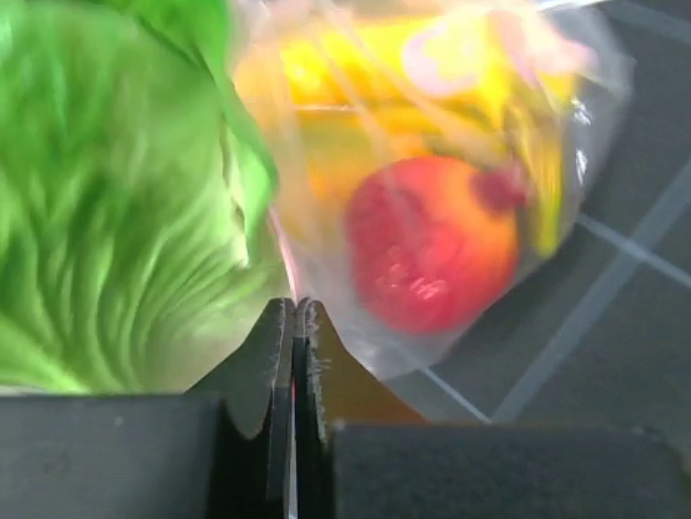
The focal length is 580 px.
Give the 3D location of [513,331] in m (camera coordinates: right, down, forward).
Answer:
(0.083, 0.035, 0.292)

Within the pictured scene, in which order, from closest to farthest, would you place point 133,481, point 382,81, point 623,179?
point 133,481 → point 382,81 → point 623,179

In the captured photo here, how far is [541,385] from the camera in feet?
0.924

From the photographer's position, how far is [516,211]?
0.275 meters

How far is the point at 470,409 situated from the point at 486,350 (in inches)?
1.18

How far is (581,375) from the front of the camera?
0.277 metres

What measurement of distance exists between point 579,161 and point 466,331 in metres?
0.104

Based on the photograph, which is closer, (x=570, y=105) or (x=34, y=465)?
(x=34, y=465)

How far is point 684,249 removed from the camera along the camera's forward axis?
0.274m

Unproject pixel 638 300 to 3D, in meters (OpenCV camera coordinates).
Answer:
(0.135, 0.019, 0.275)

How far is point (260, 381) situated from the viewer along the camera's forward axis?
0.290 ft

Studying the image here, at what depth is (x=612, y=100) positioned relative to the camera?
0.301m

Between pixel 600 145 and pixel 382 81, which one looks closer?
pixel 382 81

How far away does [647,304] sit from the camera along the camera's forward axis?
10.78 inches

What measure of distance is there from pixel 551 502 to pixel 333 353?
0.240 feet

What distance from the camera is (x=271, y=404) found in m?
0.080

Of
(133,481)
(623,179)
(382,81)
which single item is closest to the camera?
(133,481)

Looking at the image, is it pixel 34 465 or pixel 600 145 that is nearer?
pixel 34 465

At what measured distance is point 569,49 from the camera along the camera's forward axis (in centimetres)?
30.7

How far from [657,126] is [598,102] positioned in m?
0.030

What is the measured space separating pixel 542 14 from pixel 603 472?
0.337 meters

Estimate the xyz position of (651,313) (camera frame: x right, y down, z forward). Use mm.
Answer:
(139, 24, 272)

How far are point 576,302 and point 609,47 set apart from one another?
137mm
